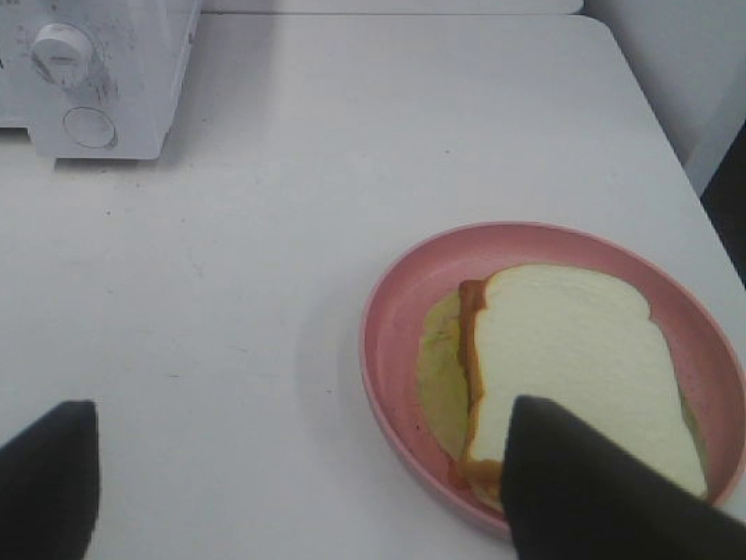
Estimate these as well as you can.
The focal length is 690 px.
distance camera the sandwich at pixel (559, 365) 358 mm
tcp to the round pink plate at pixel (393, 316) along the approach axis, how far 281 mm
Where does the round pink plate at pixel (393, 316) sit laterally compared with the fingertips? 62 mm to the right
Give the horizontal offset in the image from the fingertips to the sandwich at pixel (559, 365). 137 mm to the right
